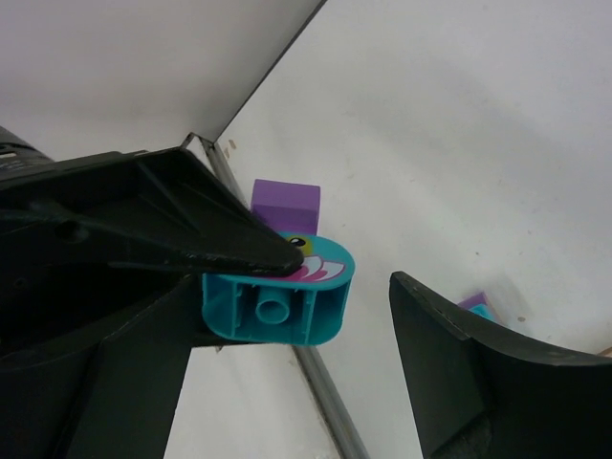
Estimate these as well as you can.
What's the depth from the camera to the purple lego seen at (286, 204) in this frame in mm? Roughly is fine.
175
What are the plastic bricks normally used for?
They are toy bricks, normally used for building things by stacking them together.
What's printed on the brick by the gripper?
It has a cartoon-like print with a yellow and black eye and pink and white shapes.
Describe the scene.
A black gripper is at a teal toy brick with a colourful printed design, and a purple brick sits just behind it. The surface is plain and whitish, with a grey metal strip running across it. Part of another purple and teal piece shows behind the gripper's finger on the right.
